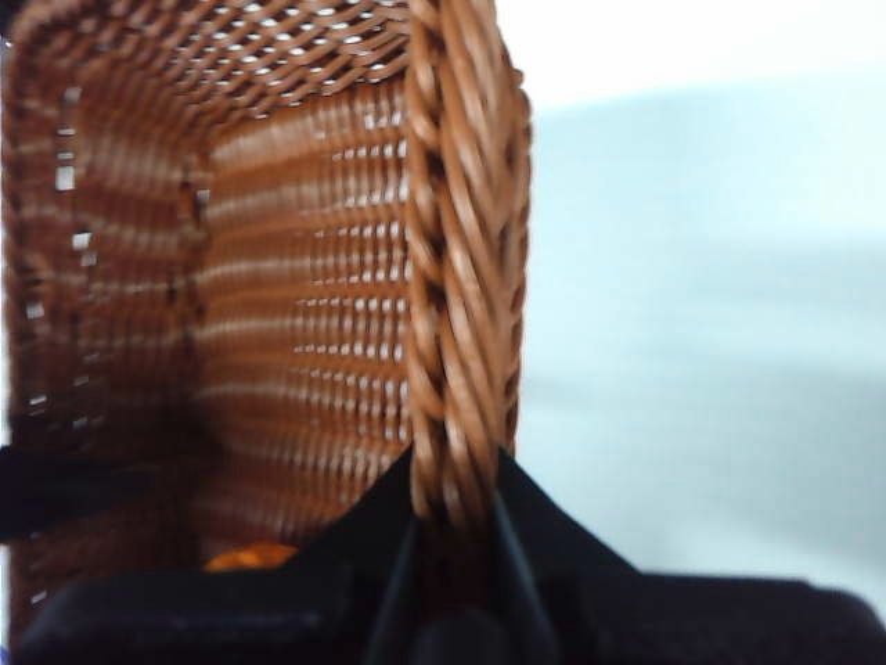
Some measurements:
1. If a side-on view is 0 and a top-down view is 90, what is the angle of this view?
approximately 57°
